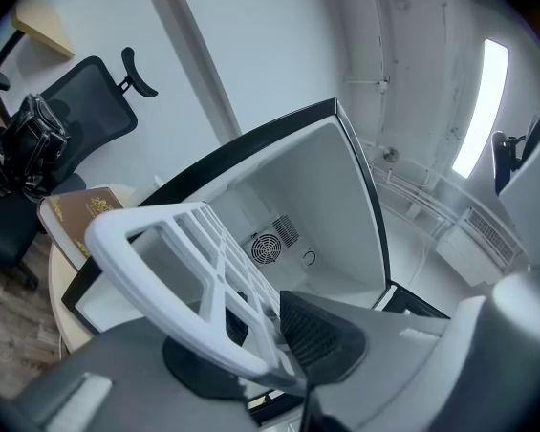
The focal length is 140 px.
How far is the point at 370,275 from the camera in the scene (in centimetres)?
27.3

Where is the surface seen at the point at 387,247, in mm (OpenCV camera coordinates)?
(222, 55, 227)

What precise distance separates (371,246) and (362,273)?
105mm

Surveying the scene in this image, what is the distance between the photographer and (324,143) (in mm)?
188

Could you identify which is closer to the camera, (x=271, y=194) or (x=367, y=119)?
(x=271, y=194)

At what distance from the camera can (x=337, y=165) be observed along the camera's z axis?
0.647 feet

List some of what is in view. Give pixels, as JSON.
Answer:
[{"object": "shelf", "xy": [175, 261]}]

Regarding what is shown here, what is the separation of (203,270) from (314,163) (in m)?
0.226

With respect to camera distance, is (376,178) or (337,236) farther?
(376,178)

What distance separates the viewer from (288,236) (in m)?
0.380

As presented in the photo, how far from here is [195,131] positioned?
84.3 centimetres

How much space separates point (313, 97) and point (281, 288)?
1.595 meters

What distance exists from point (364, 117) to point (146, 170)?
2328 millimetres

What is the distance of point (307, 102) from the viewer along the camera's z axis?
3.785 feet

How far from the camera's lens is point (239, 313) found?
0.219ft

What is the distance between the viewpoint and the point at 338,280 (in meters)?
0.349

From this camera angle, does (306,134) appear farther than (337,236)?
No

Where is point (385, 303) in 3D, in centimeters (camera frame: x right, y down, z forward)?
(25.2, 18.3, 23.3)
